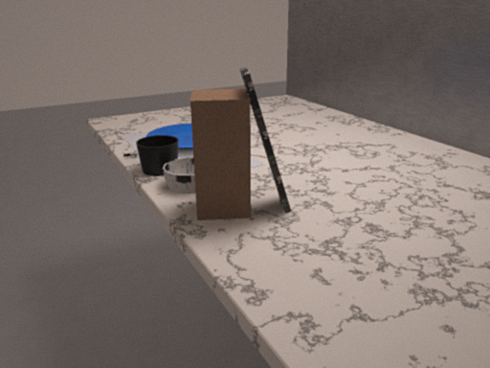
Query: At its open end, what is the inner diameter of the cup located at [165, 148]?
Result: About 8.4 cm.
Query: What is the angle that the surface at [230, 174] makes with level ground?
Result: About 90°.
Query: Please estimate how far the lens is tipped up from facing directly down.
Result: About 67°.
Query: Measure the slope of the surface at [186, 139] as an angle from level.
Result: About 0°.
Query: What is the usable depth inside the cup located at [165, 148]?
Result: About 6.1 cm.
